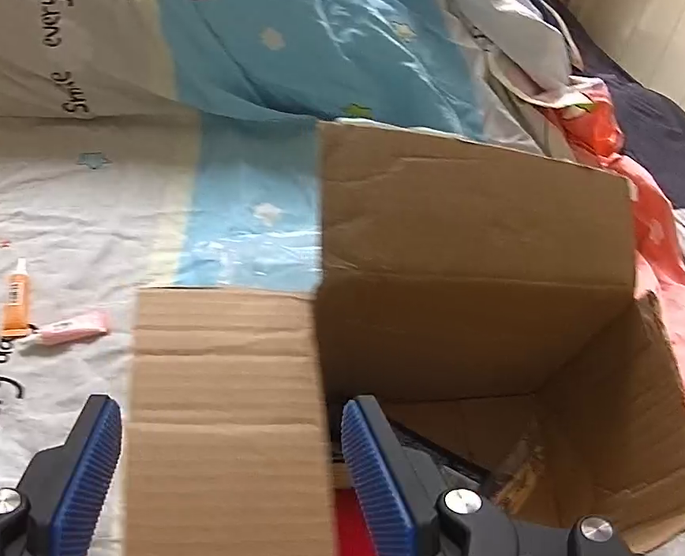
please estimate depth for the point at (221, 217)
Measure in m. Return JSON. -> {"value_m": 0.452}
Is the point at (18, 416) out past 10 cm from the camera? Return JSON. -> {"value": true}
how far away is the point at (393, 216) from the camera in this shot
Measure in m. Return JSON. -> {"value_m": 0.252}
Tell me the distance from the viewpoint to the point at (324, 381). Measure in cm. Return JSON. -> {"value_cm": 33.0}
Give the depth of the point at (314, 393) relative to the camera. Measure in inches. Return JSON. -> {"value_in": 7.8}
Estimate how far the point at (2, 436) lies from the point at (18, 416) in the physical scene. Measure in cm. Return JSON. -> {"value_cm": 2.0}
